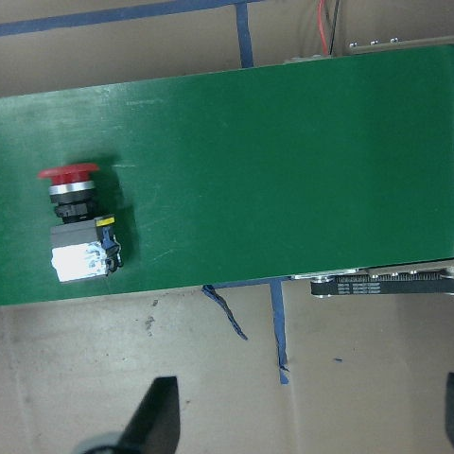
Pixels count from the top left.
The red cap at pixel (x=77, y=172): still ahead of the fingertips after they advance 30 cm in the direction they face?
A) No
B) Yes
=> A)
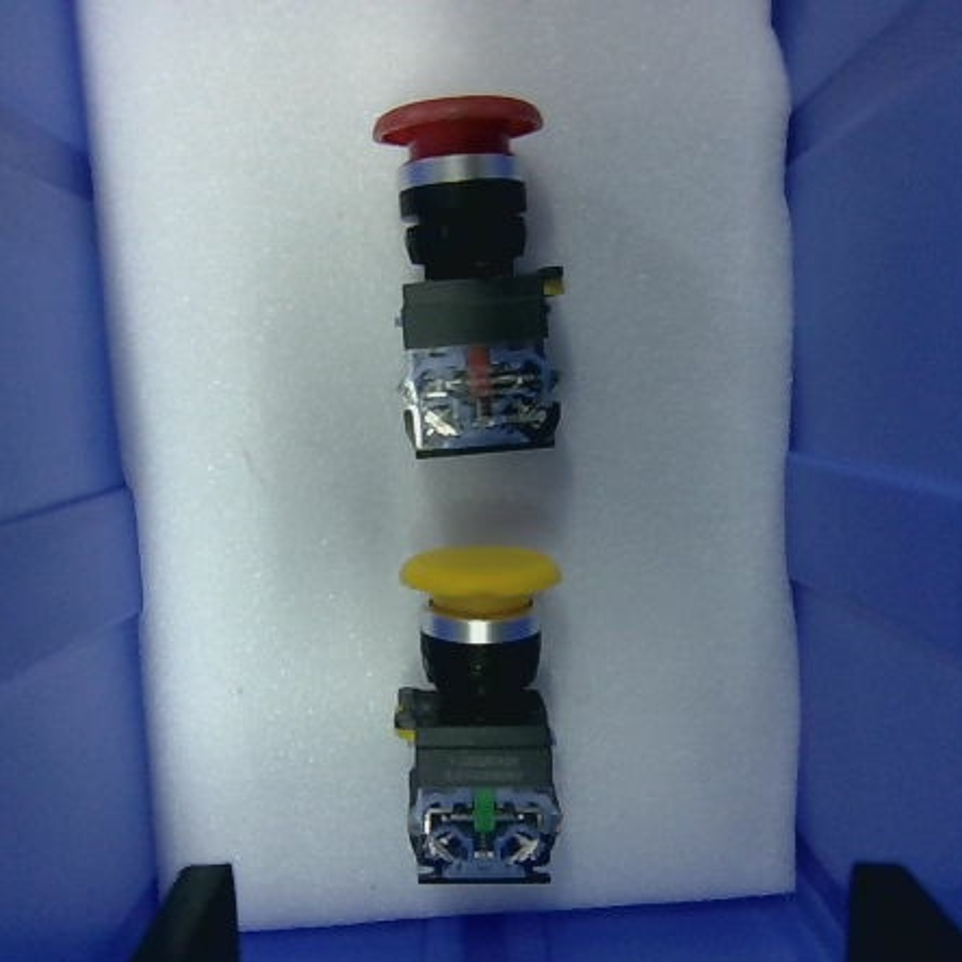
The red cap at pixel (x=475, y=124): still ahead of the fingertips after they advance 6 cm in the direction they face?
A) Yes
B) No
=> A)
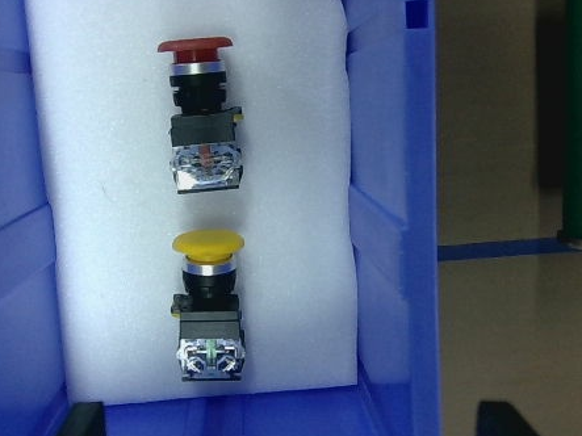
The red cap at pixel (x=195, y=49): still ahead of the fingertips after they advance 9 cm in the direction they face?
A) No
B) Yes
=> B)
